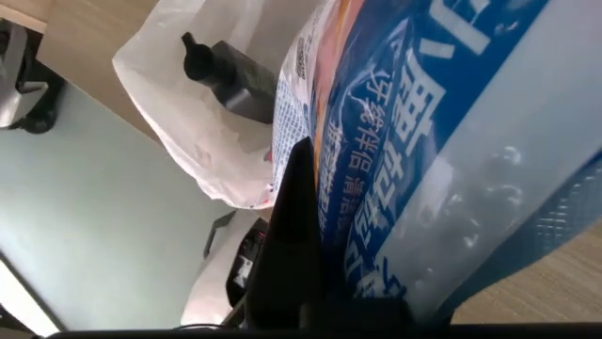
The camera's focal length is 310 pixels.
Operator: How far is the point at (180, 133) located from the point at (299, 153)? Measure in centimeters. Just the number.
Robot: 26
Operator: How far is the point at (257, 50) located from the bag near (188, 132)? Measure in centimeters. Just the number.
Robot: 13
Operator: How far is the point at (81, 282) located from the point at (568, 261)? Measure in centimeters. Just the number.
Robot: 174
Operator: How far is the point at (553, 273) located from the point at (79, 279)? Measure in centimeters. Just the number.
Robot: 174
